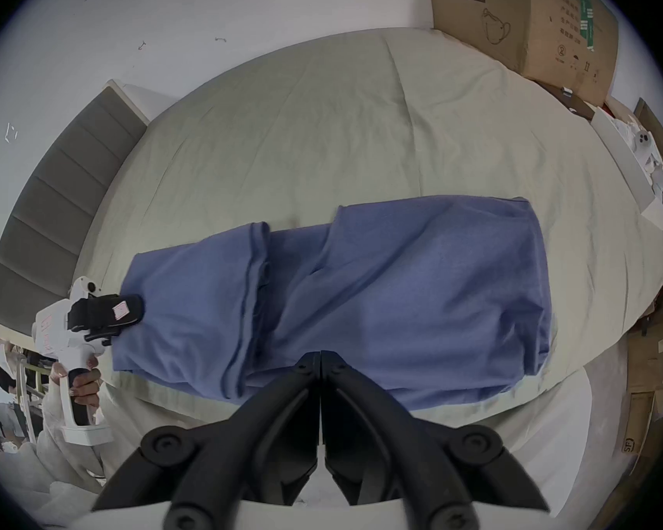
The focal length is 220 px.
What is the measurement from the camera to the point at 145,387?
20.0 centimetres

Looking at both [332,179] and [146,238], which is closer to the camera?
[332,179]

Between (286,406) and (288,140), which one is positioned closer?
(286,406)

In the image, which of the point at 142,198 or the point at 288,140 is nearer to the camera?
the point at 288,140

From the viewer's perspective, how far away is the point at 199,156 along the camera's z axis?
34.2cm

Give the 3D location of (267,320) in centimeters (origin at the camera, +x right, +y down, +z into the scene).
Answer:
(-5.6, 4.9, 18.3)

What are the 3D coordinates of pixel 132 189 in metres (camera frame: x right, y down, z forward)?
(-0.532, -0.205, 0.405)

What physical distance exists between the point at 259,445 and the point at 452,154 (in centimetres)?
30.1

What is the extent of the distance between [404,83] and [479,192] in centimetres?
27.3

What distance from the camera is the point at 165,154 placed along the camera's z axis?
410 millimetres

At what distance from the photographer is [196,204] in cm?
28.5

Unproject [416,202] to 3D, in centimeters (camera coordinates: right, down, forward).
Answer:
(7.8, -5.6, 18.7)

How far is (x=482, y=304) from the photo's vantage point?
0.14m

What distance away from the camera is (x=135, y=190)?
392 mm

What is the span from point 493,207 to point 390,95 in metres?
0.26

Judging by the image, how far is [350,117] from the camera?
0.28m

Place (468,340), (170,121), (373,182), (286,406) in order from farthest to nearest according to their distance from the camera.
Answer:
1. (170,121)
2. (373,182)
3. (468,340)
4. (286,406)

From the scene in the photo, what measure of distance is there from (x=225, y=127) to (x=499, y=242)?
0.49 metres

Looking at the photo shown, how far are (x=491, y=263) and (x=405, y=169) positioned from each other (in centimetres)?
13.6

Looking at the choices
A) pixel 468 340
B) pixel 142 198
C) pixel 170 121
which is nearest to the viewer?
pixel 468 340

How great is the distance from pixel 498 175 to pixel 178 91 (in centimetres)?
129.5

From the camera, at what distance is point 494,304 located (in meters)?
0.14

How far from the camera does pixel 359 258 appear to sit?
0.602ft
